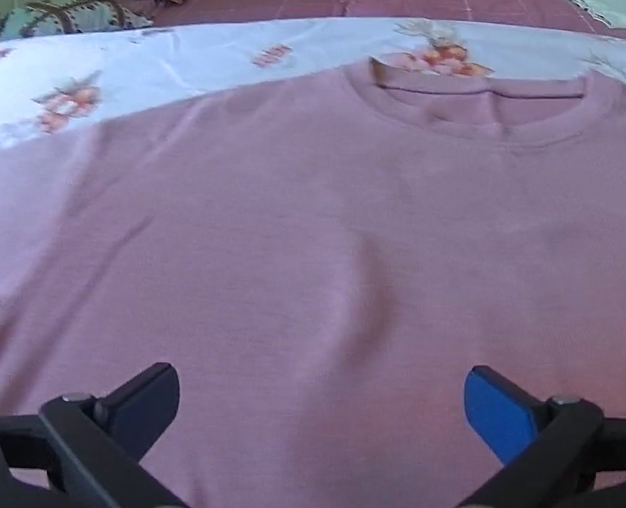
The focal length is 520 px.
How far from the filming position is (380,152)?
28.3 cm

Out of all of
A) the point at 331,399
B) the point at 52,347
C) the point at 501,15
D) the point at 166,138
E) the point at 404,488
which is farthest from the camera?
the point at 501,15

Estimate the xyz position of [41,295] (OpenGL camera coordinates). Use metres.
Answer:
(-0.129, -0.020, -0.225)

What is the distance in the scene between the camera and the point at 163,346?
0.662 feet

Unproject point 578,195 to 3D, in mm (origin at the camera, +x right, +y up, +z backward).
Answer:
(140, 31, -250)

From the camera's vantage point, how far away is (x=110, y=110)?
0.354m

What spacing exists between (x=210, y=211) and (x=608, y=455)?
21.1 cm

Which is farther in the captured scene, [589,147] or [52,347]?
[589,147]

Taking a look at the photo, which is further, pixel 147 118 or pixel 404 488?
pixel 147 118

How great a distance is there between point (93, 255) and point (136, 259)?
0.025 meters

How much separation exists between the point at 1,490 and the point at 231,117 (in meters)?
0.286

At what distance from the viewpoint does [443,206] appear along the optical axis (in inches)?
9.91

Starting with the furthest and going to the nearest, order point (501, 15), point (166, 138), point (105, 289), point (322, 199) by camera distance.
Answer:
1. point (501, 15)
2. point (166, 138)
3. point (322, 199)
4. point (105, 289)

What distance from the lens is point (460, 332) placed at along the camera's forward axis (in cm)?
20.0

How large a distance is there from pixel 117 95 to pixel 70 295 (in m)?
0.204

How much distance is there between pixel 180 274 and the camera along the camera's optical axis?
8.99 inches

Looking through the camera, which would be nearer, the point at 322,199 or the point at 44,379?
the point at 44,379

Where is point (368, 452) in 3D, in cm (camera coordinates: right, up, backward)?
(1.9, -6.7, -16.7)

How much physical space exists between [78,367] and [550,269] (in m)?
0.208

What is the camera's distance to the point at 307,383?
0.186m

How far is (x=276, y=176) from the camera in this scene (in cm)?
27.1

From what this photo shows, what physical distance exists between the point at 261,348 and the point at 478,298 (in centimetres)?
9.2

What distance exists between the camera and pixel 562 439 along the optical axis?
0.263 ft
